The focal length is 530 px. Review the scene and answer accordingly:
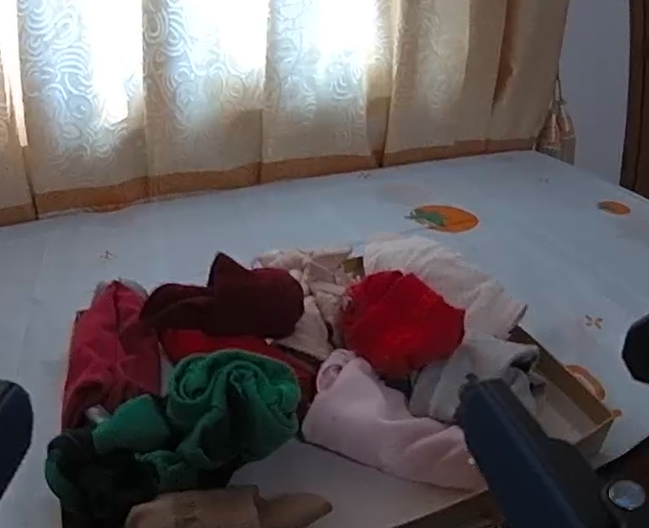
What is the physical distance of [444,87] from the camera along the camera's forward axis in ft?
2.375

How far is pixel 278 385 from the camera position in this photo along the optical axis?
24.9 cm

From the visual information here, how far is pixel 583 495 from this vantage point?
0.235ft

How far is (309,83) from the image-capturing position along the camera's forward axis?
67.0 cm

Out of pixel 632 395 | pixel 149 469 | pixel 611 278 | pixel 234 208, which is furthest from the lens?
pixel 234 208

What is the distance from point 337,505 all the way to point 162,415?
10.2 cm

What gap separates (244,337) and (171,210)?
38.6cm

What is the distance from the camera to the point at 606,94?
3.003 feet

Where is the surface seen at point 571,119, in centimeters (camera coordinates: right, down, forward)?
(48.1, -26.5, 89.7)

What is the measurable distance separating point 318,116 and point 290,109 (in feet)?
0.133

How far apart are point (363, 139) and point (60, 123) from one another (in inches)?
16.28

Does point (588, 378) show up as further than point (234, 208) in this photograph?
No

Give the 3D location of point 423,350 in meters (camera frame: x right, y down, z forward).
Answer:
(0.055, 0.047, 0.282)

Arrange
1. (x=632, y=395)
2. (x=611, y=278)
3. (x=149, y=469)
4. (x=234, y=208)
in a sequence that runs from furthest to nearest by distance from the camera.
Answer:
1. (x=234, y=208)
2. (x=611, y=278)
3. (x=632, y=395)
4. (x=149, y=469)

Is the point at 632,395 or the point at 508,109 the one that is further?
the point at 508,109

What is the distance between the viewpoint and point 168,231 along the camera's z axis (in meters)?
0.575

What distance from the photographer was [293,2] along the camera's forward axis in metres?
0.613

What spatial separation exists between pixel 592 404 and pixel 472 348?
87mm

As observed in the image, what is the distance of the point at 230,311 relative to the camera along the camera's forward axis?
294 millimetres

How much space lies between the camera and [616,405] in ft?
1.003

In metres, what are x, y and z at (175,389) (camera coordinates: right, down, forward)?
(-0.068, 0.059, 0.233)

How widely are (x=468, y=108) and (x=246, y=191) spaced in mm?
363
